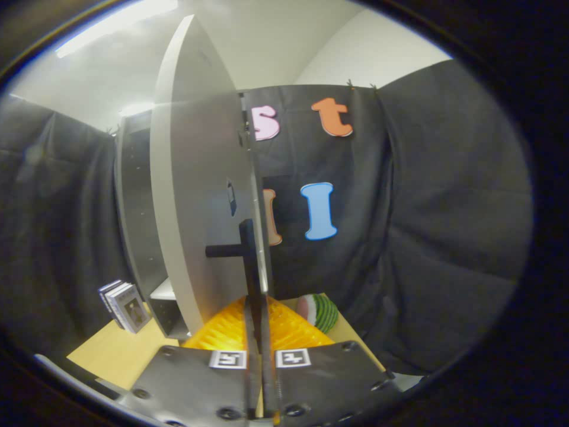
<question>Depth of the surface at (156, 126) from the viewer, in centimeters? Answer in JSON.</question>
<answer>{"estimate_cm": 9.3}</answer>
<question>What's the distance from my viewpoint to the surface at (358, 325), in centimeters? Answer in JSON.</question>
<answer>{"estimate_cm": 100.2}</answer>
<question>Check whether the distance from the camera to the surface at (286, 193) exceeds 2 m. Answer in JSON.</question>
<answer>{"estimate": false}</answer>
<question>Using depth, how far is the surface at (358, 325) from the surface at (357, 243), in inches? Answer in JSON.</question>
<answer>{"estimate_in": 27.3}</answer>
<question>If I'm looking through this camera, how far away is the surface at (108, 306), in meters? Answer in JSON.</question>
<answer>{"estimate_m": 0.429}</answer>
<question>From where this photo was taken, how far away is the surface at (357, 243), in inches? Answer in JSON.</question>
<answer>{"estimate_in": 33.9}</answer>
